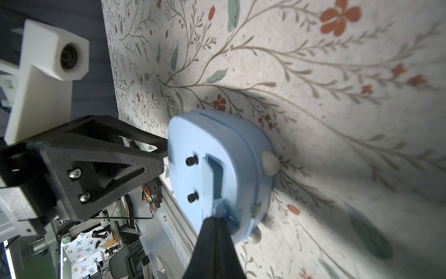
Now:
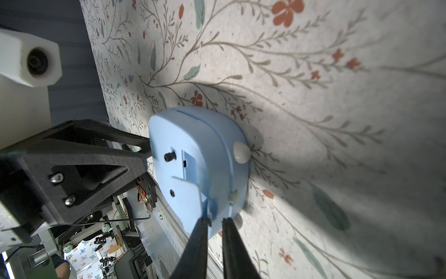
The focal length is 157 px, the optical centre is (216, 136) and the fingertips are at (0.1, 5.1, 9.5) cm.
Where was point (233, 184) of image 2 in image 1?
[258, 196]
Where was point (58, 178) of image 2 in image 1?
[76, 174]
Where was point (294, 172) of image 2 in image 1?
[328, 190]
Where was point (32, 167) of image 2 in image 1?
[54, 160]
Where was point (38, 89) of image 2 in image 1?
[64, 83]
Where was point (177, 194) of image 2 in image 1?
[196, 200]
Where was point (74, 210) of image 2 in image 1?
[88, 207]
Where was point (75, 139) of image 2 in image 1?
[94, 134]
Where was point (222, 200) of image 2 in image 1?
[245, 212]
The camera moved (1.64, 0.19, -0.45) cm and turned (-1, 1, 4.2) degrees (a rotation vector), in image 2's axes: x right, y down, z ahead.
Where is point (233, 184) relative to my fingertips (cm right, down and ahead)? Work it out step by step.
In image 1: (258, 196)
Lens distortion: small
Without the rotation = (258, 196) rotated by (1, -1, -4.2) degrees = (259, 190)
Shift in x = 259 - 233 = 26 px
Pixels from centre = 259 - 216 = 43 px
Depth = (focal length × move right - pixels from centre × move ahead) / shift = (157 × 1.64 - 43 × (-0.45)) / 26 = (257.48 - (-19.35)) / 26 = 276.83 / 26 = 10.6 cm
Right of the camera ≈ 1.2 cm
Down from the camera ≈ 3.0 cm
From the fingertips = (right, down, depth) - fingertips = (1.2, 3.0, 10.6) - (0.1, 5.1, 9.5) = (1.1, -2.1, 1.1) cm
Between the fingers? no
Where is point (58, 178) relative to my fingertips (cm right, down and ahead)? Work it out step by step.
In image 1: (76, 174)
Lens distortion: small
Without the rotation = (76, 174) rotated by (1, -1, -4.2) degrees = (75, 182)
Shift in x = 75 - 58 = 17 px
Pixels from centre = 75 - 216 = -141 px
Depth = (focal length × move right - pixels from centre × move ahead) / shift = (157 × 1.64 - (-141) × (-0.45)) / 17 = (257.48 - 63.45) / 17 = 194.03 / 17 = 11.4 cm
Right of the camera ≈ -11.5 cm
Down from the camera ≈ 2.9 cm
From the fingertips = (right, down, depth) - fingertips = (-11.5, 2.9, 11.4) - (0.1, 5.1, 9.5) = (-11.6, -2.2, 1.9) cm
Between the fingers? no
